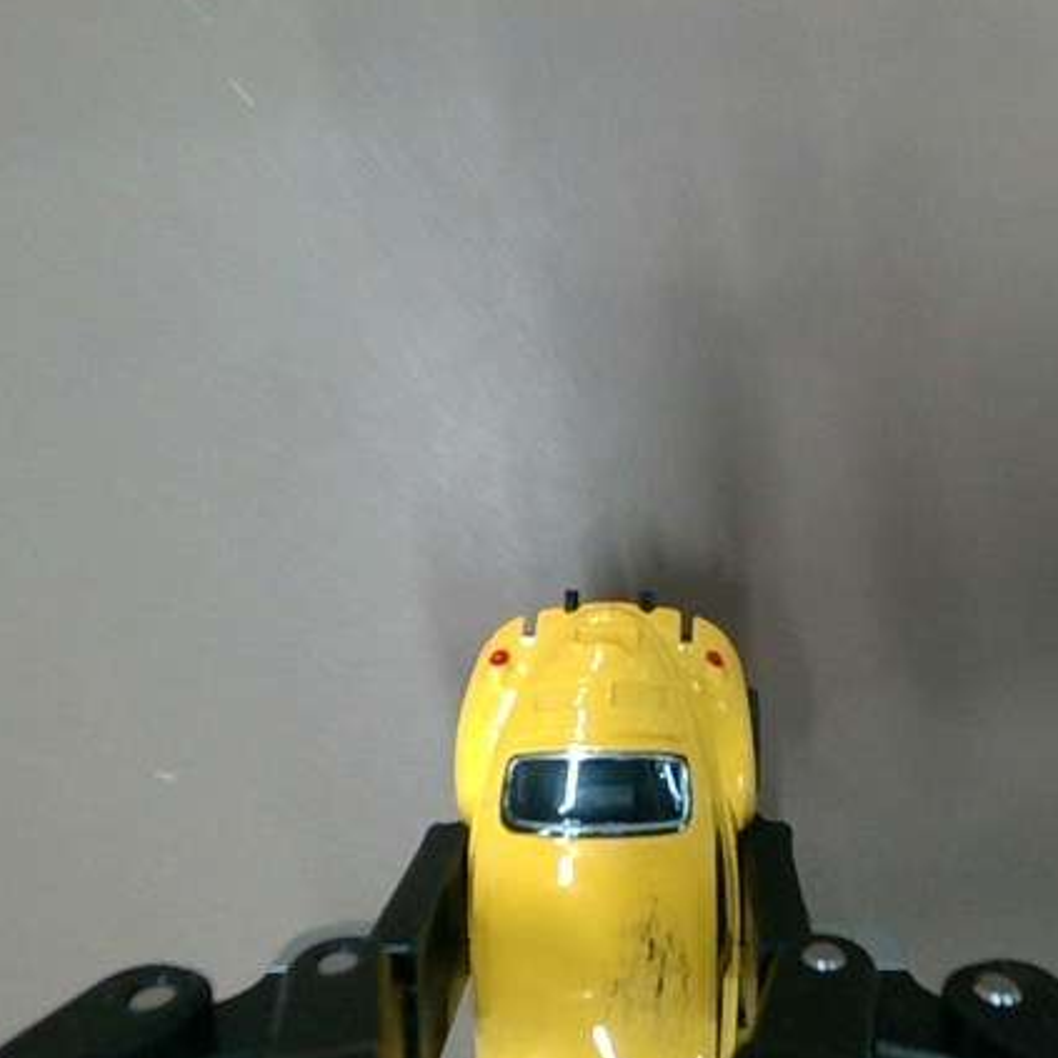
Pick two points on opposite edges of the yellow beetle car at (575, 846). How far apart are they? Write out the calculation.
Actual size ≈ 3.7 cm
Edge pixels: (471, 846), (734, 846)
Size in pixels = 734 − 471 = 263 px
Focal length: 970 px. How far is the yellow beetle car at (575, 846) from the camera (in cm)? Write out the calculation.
Depth = focal length × actual size ÷ size in pixels = 970 × 3.7 ÷ 263 = 13.6 cm
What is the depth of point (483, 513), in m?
0.196
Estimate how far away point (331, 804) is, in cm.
20.2
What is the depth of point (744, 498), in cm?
19.5
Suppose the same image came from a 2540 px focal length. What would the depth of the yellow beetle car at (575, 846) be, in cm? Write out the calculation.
Depth = focal length × actual size ÷ size in pixels = 2540 × 3.7 ÷ 263 = 35.7 cm
